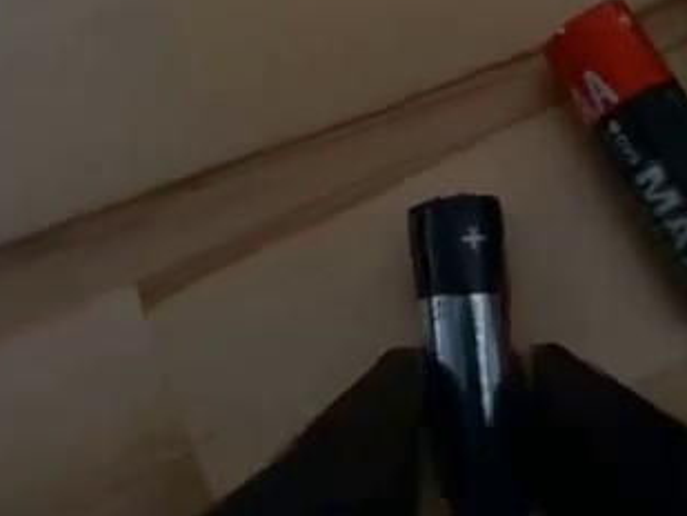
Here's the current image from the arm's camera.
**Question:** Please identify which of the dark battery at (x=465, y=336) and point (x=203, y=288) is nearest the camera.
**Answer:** The dark battery at (x=465, y=336)

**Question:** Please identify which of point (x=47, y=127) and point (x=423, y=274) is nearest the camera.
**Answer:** Point (x=423, y=274)

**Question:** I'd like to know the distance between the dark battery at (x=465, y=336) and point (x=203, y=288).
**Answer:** About 0.045 m

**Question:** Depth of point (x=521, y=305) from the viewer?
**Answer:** About 0.108 m

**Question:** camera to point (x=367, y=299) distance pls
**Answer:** About 0.112 m

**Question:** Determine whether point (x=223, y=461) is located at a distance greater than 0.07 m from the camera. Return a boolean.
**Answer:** True

